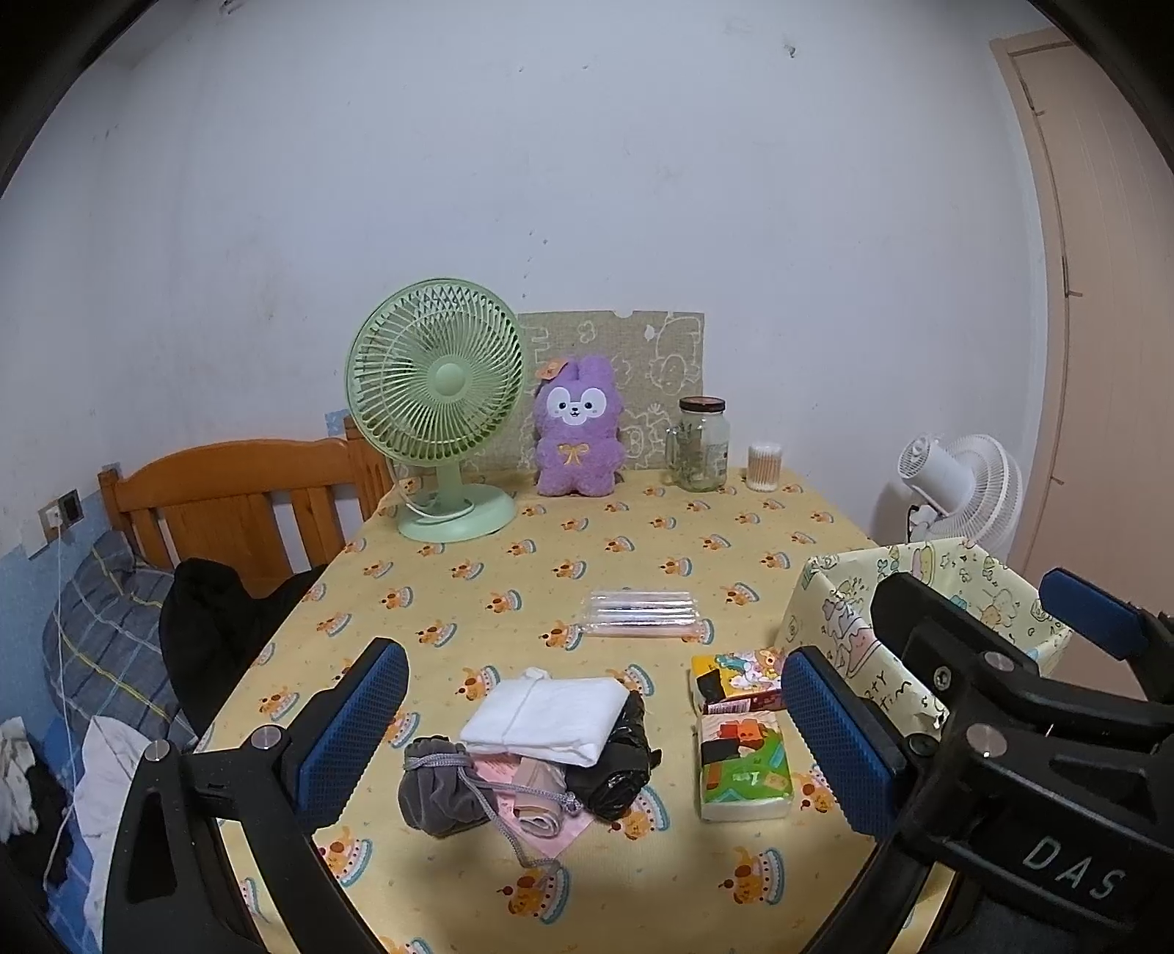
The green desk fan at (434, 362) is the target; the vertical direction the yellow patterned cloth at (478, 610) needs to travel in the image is up.
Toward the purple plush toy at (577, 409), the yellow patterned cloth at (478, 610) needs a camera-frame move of 0.089 m to the right, 0.255 m up and 0.247 m forward.
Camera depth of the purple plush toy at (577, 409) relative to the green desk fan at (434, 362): farther.
